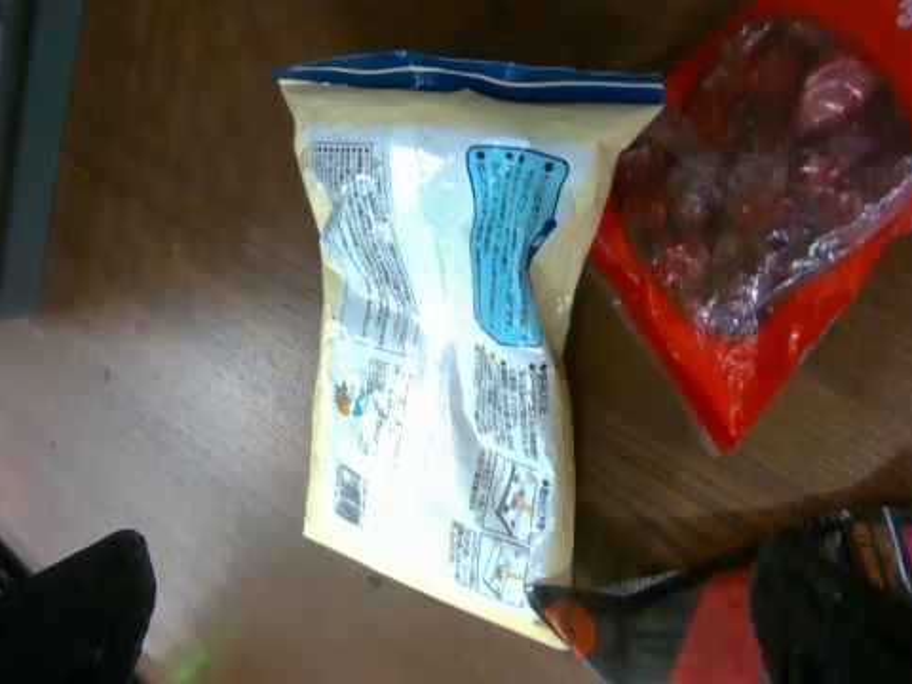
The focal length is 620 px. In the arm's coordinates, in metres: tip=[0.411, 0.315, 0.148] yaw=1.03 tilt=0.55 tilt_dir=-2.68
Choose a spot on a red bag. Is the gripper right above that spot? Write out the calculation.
Red bag: pixel (857, 124)
Where the gripper would land: (640, 383)
Offset right in the picture ~ 0.057 m
Offset up in the picture ~ 0.080 m
Picture right, in the arm's axes = (cos(yaw), sin(yaw)) = (cos(1.03), sin(1.03)) = (0.515, 0.857)
Picture up, in the arm's axes = (-sin(yaw), cos(yaw)) = (-0.857, 0.515)
Move = offset right * picture right + offset up * picture up = 0.057 * (0.515, 0.857) + 0.080 * (-0.857, 0.515) = (-0.039, 0.090) m
Target = tip + move = (0.411, 0.315) + (-0.039, 0.090) = (0.372, 0.405) m
Length of the move = sqrt((-0.039)**2 + 0.090**2) = 0.098 m
Lined up (within 0.02 m)? 0.098 >= 0.02, so no
